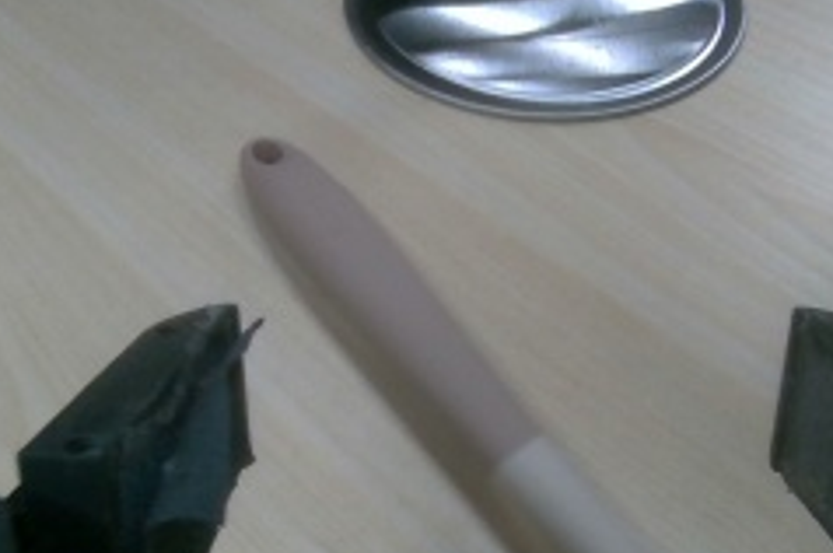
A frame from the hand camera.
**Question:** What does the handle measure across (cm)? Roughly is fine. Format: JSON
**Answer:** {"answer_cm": 2}

